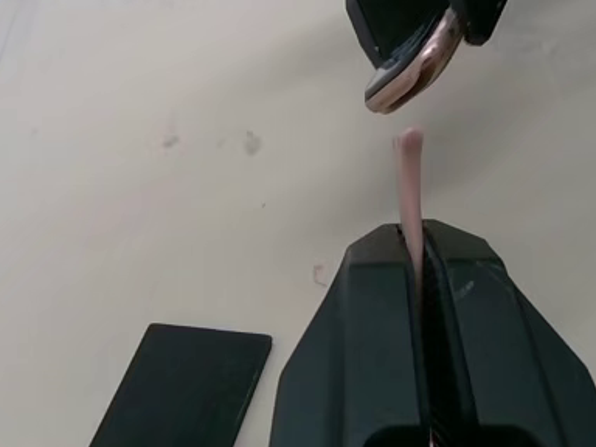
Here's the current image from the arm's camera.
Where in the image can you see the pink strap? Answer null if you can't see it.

x=407, y=191

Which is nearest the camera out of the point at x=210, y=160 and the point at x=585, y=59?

The point at x=585, y=59 is nearer.

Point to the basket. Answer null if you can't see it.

null

